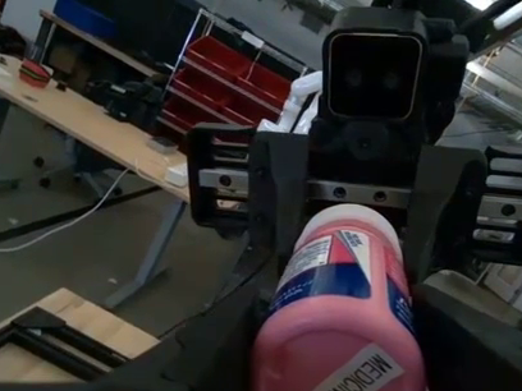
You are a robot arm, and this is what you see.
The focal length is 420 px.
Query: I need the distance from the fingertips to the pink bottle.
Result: The fingertips are 2.9 cm from the pink bottle.
